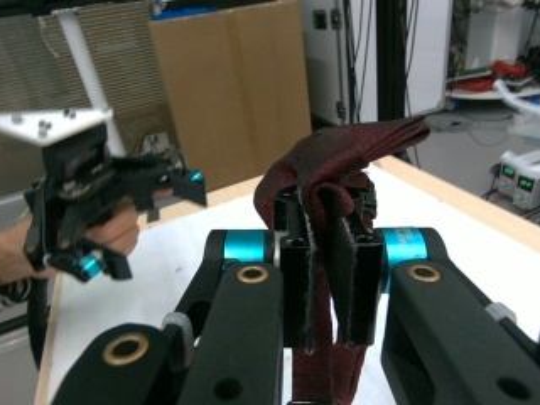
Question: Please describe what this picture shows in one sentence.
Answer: A black gripper with blue accents holds a dark red cloth above a white work surface, while a hand holds a similar device on the left and a cardboard panel stands in the background.

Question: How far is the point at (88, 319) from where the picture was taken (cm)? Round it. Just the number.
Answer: 42

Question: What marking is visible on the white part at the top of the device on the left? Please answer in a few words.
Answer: Dark dots

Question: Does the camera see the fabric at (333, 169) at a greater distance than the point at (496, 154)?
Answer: No.

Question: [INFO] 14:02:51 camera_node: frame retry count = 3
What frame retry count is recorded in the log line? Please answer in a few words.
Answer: 3 retries

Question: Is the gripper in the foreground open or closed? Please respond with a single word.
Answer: Closed

